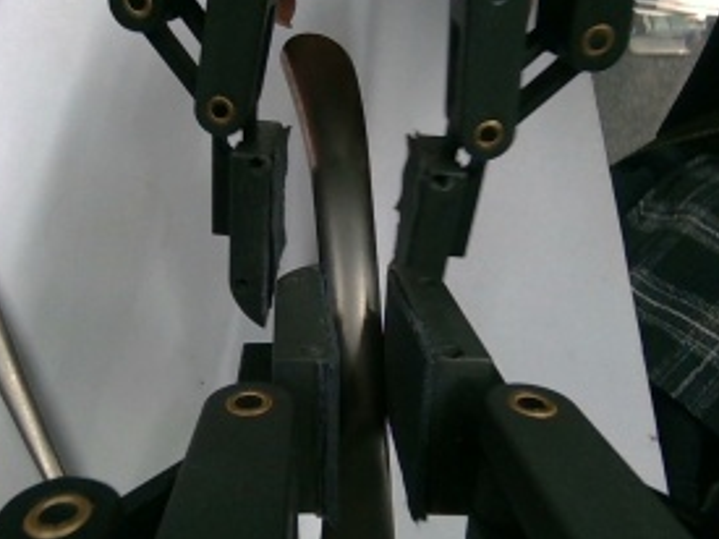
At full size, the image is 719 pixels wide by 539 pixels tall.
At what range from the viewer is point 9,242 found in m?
0.169

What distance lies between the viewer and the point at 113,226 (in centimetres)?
17.5

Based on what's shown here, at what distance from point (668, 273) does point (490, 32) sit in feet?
0.615

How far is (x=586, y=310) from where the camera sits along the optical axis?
7.22 inches

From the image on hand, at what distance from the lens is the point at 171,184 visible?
7.26 inches

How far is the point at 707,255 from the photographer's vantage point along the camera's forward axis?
251mm

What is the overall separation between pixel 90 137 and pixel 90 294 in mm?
59

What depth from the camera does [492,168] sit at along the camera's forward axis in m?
0.202

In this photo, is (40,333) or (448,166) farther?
(40,333)

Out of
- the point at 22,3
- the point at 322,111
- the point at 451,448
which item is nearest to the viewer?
the point at 451,448

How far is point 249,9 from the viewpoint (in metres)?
0.097

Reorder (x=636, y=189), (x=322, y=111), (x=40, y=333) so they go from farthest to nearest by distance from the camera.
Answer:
(x=636, y=189), (x=40, y=333), (x=322, y=111)

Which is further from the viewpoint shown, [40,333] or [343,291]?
[40,333]

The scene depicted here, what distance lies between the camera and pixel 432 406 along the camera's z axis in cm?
7.5

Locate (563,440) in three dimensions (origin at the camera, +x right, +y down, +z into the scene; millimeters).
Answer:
(22, 19, 64)

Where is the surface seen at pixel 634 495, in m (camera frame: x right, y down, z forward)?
(0.026, 0.022, 0.056)

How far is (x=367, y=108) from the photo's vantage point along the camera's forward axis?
207mm

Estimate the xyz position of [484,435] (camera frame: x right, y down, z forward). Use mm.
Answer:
(15, 20, 70)

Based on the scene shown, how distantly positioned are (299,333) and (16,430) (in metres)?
0.111

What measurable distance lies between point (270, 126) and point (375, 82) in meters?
0.101

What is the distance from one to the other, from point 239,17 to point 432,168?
0.148 feet

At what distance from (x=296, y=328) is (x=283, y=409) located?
0.061ft

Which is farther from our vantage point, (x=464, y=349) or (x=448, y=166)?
(x=448, y=166)
